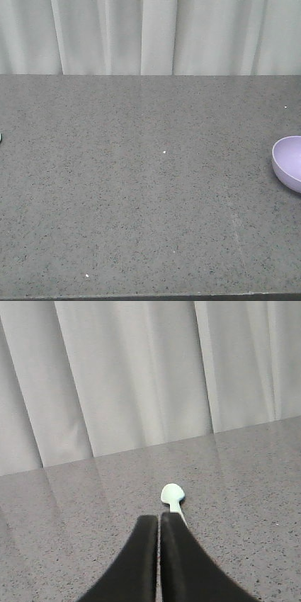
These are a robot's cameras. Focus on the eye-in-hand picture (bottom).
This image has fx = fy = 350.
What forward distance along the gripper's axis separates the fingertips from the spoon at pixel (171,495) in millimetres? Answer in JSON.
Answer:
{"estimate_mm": 317}
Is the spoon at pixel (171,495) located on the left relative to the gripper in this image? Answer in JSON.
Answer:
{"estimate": false}
